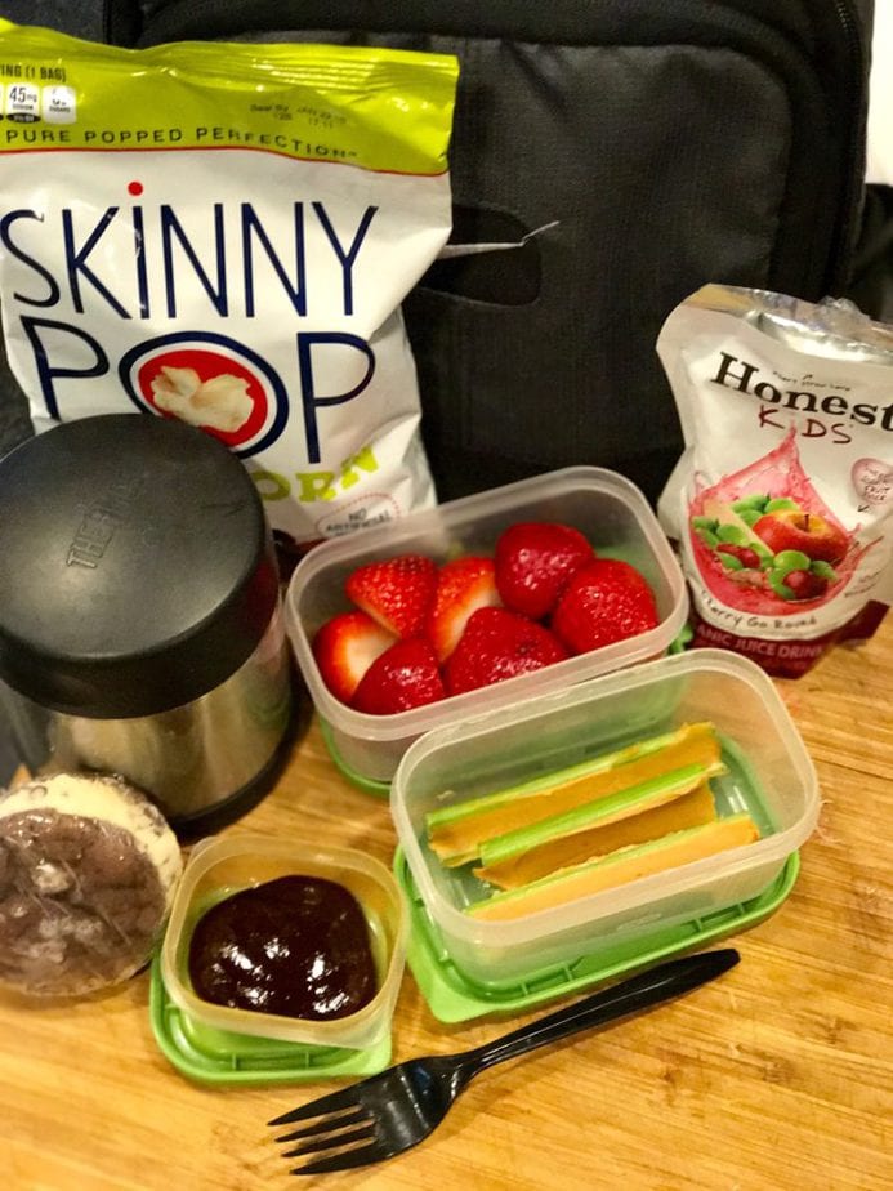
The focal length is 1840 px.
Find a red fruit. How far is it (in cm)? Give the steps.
Pixel: (499, 650)
Edges: (443, 669), (550, 633)
Size in the image = sqrt((550 - 443)^2 + (669 - 633)^2) = 113 px
Physical size: about 3.9 cm
Distance = focal length * physical size / size in the image = 1840 * 3.9 / 113 = 63.5 cm
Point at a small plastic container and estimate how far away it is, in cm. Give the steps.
Pixel: (588, 735)
Edges: (414, 882), (796, 739)
Size in the image = sqrt((796 - 414)^2 + (882 - 739)^2) = 408 px
Physical size: about 13.9 cm
Distance = focal length * physical size / size in the image = 1840 * 13.9 / 408 = 62.7 cm
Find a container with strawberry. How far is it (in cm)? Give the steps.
Pixel: (477, 616)
Edges: (315, 658), (642, 575)
Size in the image = sqrt((642 - 315)^2 + (658 - 575)^2) = 337 px
Physical size: about 12.0 cm
Distance = focal length * physical size / size in the image = 1840 * 12.0 / 337 = 65.5 cm
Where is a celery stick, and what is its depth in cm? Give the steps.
Pixel: (557, 779)
Edges: (425, 823), (701, 725)
Size in the image = sqrt((701 - 425)^2 + (823 - 725)^2) = 293 px
Physical size: about 9.8 cm
Distance = focal length * physical size / size in the image = 1840 * 9.8 / 293 = 61.5 cm
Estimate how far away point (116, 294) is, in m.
0.60
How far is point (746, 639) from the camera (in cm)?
65.9
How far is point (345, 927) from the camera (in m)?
0.60
